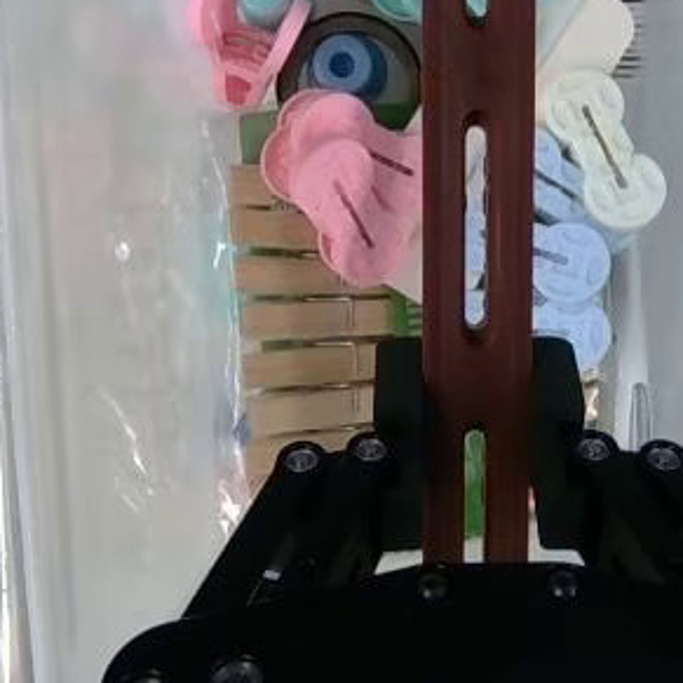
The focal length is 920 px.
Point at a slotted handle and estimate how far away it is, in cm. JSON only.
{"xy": [482, 59], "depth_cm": 15.4}
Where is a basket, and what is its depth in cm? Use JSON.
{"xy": [17, 294], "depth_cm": 20.5}
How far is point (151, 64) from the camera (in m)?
0.293
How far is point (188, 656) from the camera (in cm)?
11.2
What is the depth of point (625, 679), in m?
0.109
